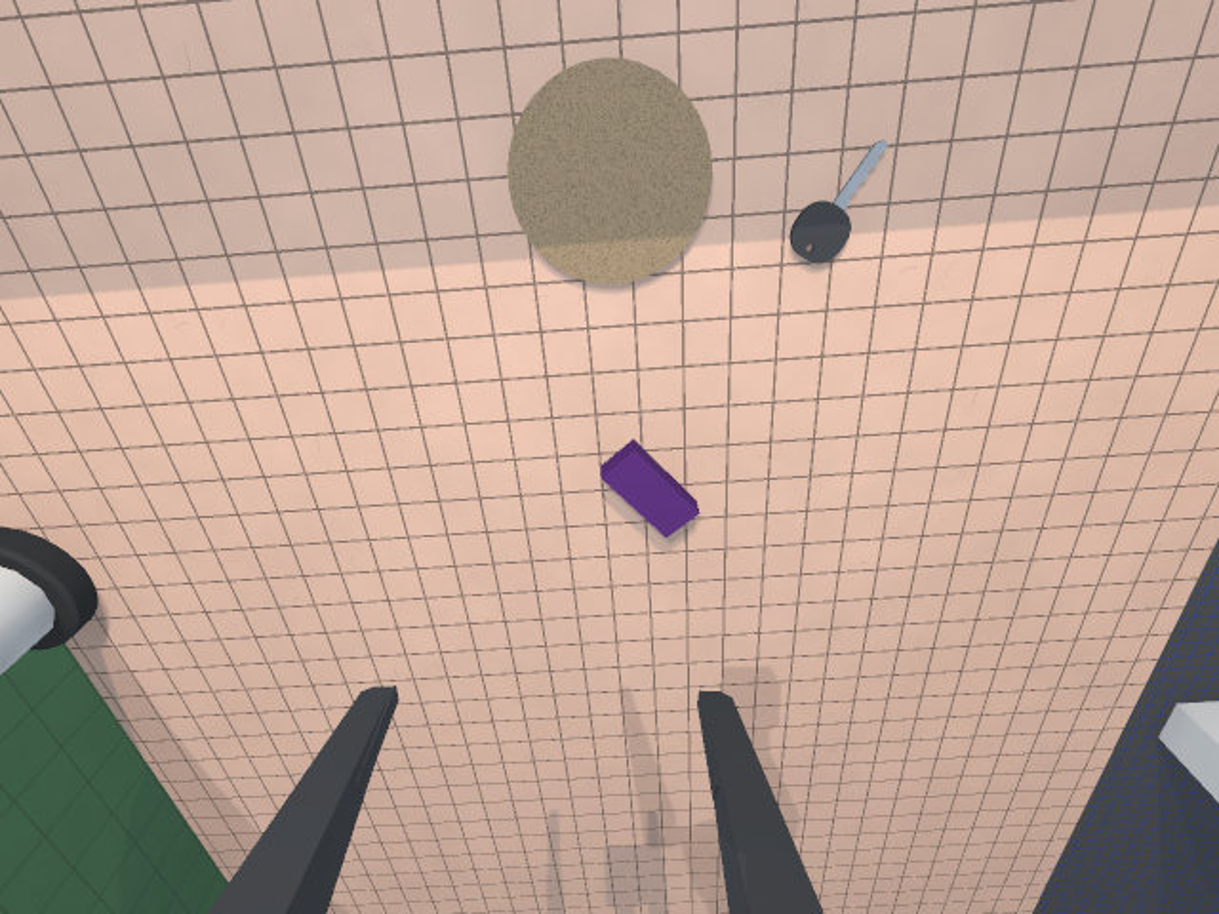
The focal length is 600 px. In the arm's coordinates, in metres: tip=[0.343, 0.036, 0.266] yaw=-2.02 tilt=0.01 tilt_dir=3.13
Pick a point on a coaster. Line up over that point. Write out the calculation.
Coaster: at (610, 170)
Spot straight below the gripper: (581, 356)
Gap right in the picture ≈ 0.014 m
Gap up in the picture ≈ 0.093 m
Picture right, in the arm's axes = (cos(yaw), sin(yaw)) = (cos(-2.02), sin(-2.02)) = (-0.434, -0.901)
Picture up, in the arm's axes = (-sin(yaw), cos(yaw)) = (0.901, -0.434)
Move = gap right * picture right + gap up * picture up = 0.014 * (-0.434, -0.901) + 0.093 * (0.901, -0.434) = (0.078, -0.053) m
Target = tip + move = (0.343, 0.036) + (0.078, -0.053) = (0.421, -0.017) m
Distance to move = sqrt(0.078^2 + (-0.053)^2) = 0.094 m
Lined up already (within 0.02 m)? 0.094 >= 0.02, so no
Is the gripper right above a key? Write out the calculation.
Key: at (831, 216)
Spot straight below the gripper: (581, 356)
Gap right in the picture ≈ 0.122 m
Gap up in the picture ≈ 0.076 m
Picture right, in the arm's axes = (cos(yaw), sin(yaw)) = (cos(-2.02), sin(-2.02)) = (-0.434, -0.901)
Picture up, in the arm's axes = (-sin(yaw), cos(yaw)) = (0.901, -0.434)
Move = gap right * picture right + gap up * picture up = 0.122 * (-0.434, -0.901) + 0.076 * (0.901, -0.434) = (0.016, -0.143) m
Target = tip + move = (0.343, 0.036) + (0.016, -0.143) = (0.359, -0.107) m
Distance to move = sqrt(0.016^2 + (-0.143)^2) = 0.144 m
Lined up (within 0.02 m)? 0.144 >= 0.02, so no
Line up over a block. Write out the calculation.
Block: at (648, 488)
Spot straight below the gripper: (581, 356)
Gap right in the picture ≈ 0.041 m
Gap up in the picture ≈ -0.076 m
Picture right, in the arm's axes = (cos(yaw), sin(yaw)) = (cos(-2.02), sin(-2.02)) = (-0.434, -0.901)
Picture up, in the arm's axes = (-sin(yaw), cos(yaw)) = (0.901, -0.434)
Move = gap right * picture right + gap up * picture up = 0.041 * (-0.434, -0.901) + (-0.076) * (0.901, -0.434) = (-0.086, -0.004) m
Target = tip + move = (0.343, 0.036) + (-0.086, -0.004) = (0.257, 0.032) m
Distance to move = sqrt((-0.086)^2 + (-0.004)^2) = 0.086 m
Lined up already (within 0.02 m)? 0.086 >= 0.02, so no
